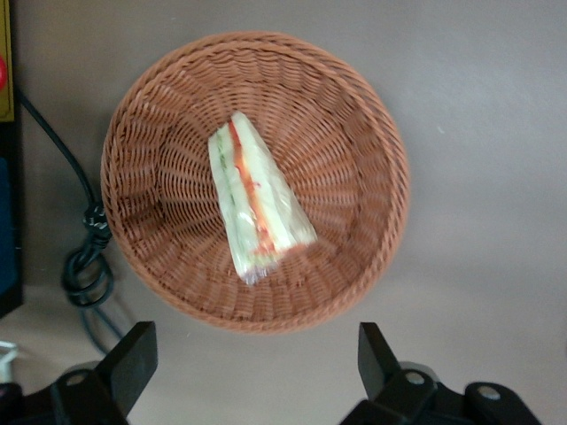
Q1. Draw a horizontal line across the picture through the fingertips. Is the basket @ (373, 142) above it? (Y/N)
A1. Y

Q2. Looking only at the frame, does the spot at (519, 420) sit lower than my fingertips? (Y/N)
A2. Y

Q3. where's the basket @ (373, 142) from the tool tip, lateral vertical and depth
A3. 9.3 cm right, then 9.5 cm up, then 16.8 cm forward

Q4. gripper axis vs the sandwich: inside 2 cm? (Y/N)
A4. N

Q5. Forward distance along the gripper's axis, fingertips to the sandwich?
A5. around 12.5 cm

